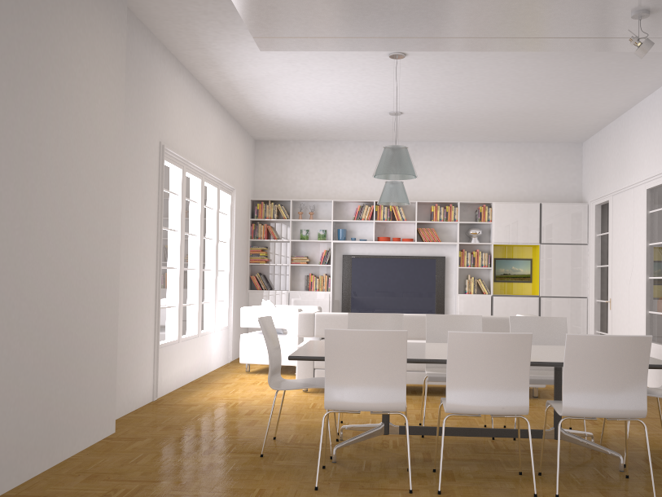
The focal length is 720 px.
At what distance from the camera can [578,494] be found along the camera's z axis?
4.09 metres

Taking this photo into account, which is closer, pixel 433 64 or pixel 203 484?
pixel 203 484

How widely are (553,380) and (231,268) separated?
19.1ft

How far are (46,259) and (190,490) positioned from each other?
1.65m

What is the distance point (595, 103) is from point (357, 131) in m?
3.60

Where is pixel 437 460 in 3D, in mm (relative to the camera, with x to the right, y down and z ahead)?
(719, 1429, 4824)

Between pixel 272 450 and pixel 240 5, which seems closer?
pixel 272 450

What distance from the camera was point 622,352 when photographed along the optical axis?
13.0 feet

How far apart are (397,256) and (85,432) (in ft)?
23.8

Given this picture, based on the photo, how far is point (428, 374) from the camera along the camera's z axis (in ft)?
18.4

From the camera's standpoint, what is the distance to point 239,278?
36.0 ft

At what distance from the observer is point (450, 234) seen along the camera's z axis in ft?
38.2

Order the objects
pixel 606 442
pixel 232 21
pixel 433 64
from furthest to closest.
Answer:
pixel 433 64 → pixel 232 21 → pixel 606 442

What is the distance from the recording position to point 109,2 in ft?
17.7

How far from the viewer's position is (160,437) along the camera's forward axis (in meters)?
5.42

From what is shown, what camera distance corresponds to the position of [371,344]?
161 inches

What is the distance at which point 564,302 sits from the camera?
11160mm

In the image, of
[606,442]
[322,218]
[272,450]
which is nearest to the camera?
[272,450]

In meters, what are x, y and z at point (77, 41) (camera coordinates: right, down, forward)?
(-1.68, -1.37, 4.86)

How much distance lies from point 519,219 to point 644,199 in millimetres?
2714

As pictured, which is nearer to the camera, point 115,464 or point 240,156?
point 115,464

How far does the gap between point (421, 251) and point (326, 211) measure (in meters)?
1.67

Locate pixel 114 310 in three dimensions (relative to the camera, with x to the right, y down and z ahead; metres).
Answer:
(-1.65, 0.48, 5.56)
